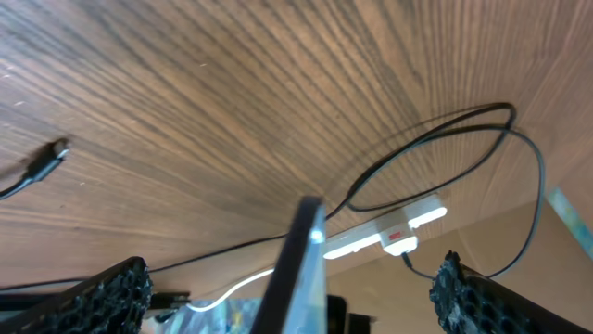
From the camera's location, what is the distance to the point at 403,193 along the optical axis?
406 millimetres

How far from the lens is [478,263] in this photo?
725 mm

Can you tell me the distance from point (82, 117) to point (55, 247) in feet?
0.611

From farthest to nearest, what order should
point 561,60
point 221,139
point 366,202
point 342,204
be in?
point 366,202, point 342,204, point 561,60, point 221,139

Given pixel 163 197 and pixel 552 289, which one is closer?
pixel 163 197

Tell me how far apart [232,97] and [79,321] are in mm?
134

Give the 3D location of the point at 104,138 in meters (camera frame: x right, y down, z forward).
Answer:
(-0.114, -0.017, 0.177)

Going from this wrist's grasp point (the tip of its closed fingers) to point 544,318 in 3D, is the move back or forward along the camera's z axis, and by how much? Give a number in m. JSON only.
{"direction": "back", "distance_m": 0.036}

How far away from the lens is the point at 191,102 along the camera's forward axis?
0.563ft

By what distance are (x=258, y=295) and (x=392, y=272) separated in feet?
1.210

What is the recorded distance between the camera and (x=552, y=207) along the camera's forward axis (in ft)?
2.290

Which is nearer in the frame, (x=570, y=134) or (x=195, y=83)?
(x=195, y=83)

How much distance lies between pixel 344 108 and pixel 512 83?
150 millimetres

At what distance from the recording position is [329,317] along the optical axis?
0.768 ft

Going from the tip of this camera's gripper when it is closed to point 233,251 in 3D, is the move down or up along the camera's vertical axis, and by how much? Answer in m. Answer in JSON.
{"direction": "down", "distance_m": 0.086}

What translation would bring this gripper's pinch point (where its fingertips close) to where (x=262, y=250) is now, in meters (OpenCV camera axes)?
(-0.052, 0.094, 0.367)

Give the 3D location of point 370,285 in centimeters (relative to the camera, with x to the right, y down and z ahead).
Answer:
(19.8, 31.9, 81.6)

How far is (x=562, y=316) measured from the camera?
62.9cm

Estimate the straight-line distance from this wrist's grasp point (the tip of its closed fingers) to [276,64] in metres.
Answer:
0.114

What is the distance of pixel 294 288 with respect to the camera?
0.084 meters

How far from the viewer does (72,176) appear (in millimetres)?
198

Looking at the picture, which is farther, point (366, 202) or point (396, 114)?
point (366, 202)

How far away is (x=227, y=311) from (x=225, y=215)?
2.646 ft

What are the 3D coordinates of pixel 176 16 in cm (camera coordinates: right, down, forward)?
(-5.2, -6.5, 12.8)

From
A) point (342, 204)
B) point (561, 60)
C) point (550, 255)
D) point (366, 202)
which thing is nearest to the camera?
point (561, 60)

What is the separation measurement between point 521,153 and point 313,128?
335 mm

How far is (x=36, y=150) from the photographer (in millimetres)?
171
